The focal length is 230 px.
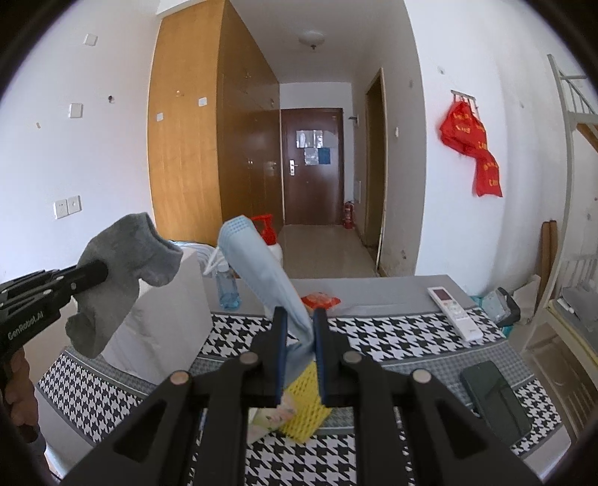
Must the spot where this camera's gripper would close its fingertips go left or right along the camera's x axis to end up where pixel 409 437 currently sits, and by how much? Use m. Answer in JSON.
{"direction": "right", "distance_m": 0.035}

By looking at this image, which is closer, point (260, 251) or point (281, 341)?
point (281, 341)

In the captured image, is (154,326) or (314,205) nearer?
(154,326)

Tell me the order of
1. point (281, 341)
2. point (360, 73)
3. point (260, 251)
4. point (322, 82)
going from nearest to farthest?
point (281, 341) → point (260, 251) → point (360, 73) → point (322, 82)

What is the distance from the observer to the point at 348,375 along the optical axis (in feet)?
0.24

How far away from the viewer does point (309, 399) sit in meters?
0.25

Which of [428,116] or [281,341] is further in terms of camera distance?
[428,116]

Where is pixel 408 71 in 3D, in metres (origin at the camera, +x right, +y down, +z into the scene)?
(0.739, -1.230, 1.039)

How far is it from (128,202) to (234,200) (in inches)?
31.75

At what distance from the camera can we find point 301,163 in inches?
143.37

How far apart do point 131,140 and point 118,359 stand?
4.990 ft

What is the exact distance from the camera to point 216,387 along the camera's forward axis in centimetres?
6.2

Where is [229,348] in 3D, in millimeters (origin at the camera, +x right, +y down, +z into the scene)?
(-121, 163, 361)

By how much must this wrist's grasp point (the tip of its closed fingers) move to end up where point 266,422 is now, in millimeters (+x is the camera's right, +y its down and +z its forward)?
(-38, 150, 74)

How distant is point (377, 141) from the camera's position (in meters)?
2.40

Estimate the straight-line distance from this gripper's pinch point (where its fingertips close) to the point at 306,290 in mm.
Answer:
414

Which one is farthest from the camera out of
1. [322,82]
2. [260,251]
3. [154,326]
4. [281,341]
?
[322,82]

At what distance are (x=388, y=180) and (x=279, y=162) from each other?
7.072 ft

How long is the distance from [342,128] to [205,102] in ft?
9.17

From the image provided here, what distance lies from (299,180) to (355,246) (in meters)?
1.58

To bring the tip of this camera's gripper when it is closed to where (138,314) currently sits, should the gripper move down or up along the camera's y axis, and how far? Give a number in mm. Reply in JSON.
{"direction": "down", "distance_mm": 33}

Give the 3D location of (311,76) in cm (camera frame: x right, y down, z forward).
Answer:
(20.6, -286.0, 287.4)

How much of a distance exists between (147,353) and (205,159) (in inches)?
54.10

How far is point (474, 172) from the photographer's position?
3.517ft

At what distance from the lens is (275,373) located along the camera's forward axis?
2.90 inches

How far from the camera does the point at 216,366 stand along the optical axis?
1.053 ft

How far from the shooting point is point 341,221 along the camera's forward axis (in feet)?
12.96
